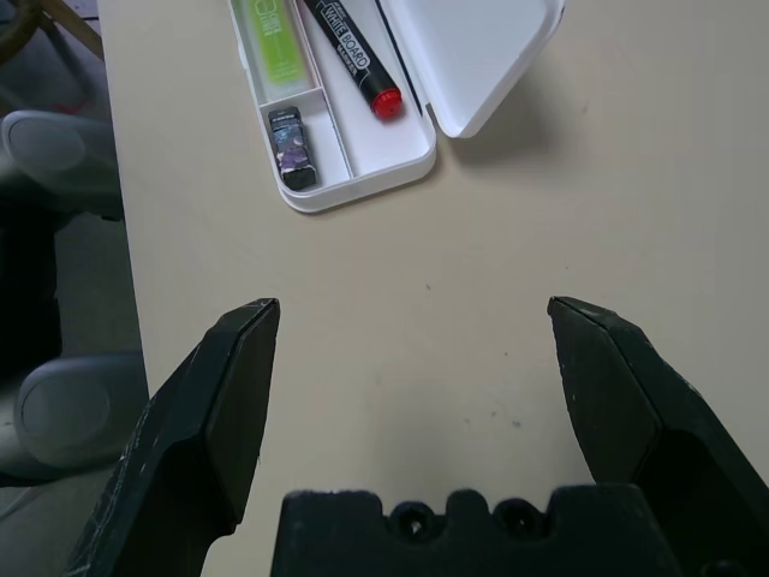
The breadth of the small dark block at [291, 148] is about 18 millimeters.
The maximum extent of the small dark block at [291, 148] is roughly 46 millimeters.
